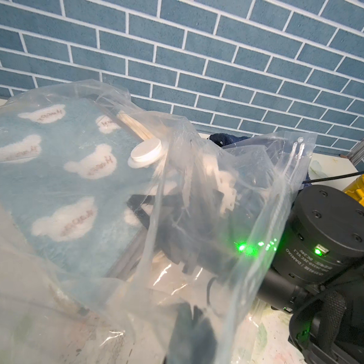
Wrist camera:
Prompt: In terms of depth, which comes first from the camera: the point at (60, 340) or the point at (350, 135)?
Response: the point at (60, 340)

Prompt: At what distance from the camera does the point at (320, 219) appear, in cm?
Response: 14.0 cm

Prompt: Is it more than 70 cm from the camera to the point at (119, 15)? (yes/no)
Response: no

